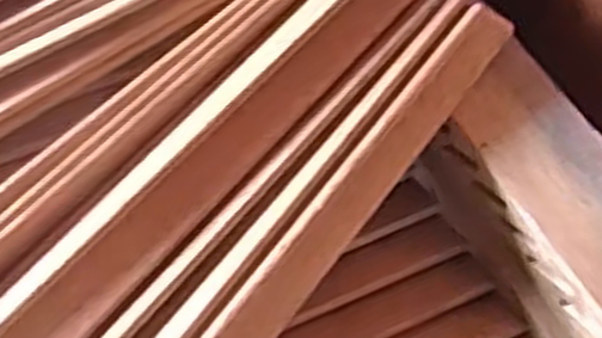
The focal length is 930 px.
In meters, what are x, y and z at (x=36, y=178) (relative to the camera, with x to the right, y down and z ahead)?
(-0.125, 0.004, 0.426)

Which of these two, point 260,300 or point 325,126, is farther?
point 325,126

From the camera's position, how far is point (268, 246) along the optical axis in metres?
0.422

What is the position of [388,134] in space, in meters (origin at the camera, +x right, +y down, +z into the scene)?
(0.042, -0.017, 0.458)

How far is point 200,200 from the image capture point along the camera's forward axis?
0.435 m

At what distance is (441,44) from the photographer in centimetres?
47.3

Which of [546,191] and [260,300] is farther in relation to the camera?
[546,191]

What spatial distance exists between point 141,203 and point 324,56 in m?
0.119

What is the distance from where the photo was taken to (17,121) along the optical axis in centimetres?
48.3

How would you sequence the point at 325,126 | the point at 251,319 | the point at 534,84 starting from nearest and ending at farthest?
the point at 251,319 < the point at 325,126 < the point at 534,84

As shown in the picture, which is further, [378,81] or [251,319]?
[378,81]

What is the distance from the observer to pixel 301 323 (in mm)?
464

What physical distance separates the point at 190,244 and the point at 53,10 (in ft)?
0.525

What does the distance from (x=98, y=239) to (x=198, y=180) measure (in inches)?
2.18

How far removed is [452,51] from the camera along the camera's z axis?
478 mm

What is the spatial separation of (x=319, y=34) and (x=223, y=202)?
9.8 cm

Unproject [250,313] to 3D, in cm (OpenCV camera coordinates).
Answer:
(-2.3, 6.4, 41.0)

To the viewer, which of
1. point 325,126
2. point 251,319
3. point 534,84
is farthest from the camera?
point 534,84

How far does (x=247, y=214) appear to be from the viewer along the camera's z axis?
0.431 m

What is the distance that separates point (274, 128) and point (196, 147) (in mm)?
42

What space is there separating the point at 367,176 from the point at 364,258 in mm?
56

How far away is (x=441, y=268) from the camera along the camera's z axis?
1.610 feet

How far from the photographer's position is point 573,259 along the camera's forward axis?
45.2 centimetres
